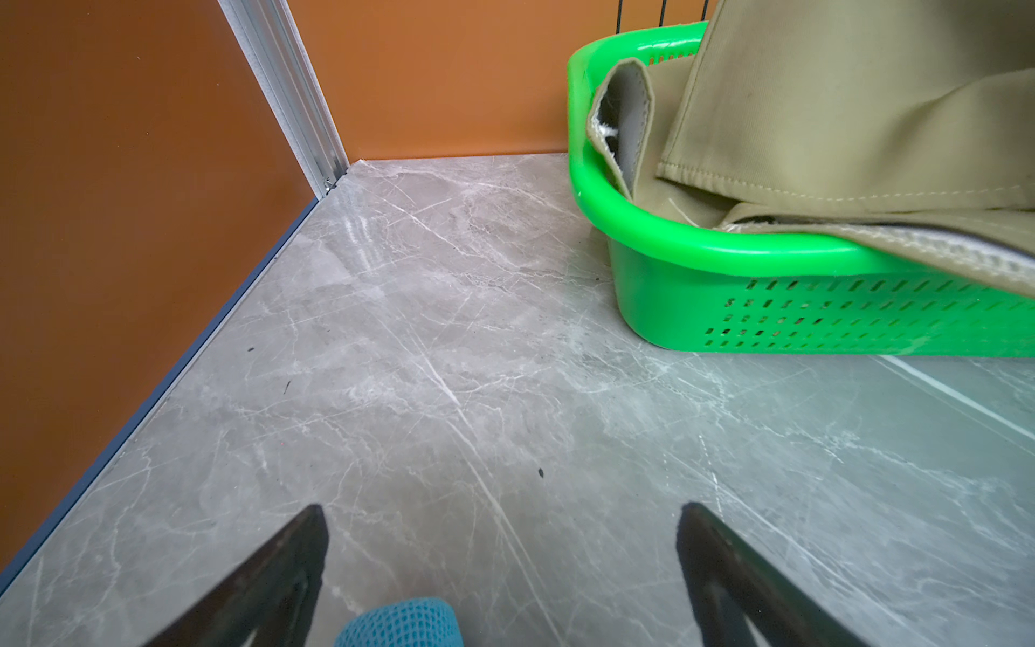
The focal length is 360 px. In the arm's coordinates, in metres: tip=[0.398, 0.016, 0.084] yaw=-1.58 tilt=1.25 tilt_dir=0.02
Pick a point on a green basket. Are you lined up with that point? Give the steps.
Green basket: at (713, 290)
Where the gripper would land if lowered vertically: (520, 585)
Gap right in the image ≈ 0.089 m
Gap up in the image ≈ 0.087 m
Image right, in the arm's axes = (cos(yaw), sin(yaw)) = (cos(-1.58), sin(-1.58)) = (-0.009, -1.000)
Image up, in the arm's axes = (-sin(yaw), cos(yaw)) = (1.000, -0.009)
Move = gap right · image right + gap up · image up = 0.089 · (-0.009, -1.000) + 0.087 · (1.000, -0.009) = (0.086, -0.090) m
Target = tip + move = (0.398, 0.016) + (0.086, -0.090) = (0.484, -0.074) m
Length of the move = √(0.086² + (-0.090)²) = 0.124 m
Lined up (within 0.02 m)? 0.124 ≥ 0.02, so no
